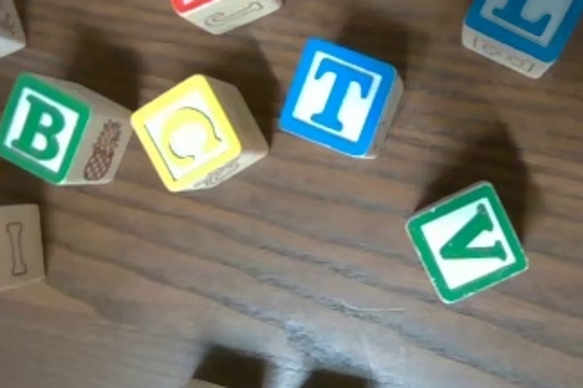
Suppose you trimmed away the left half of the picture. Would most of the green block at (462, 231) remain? Yes.
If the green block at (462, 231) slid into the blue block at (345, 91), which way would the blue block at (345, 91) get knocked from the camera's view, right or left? Left.
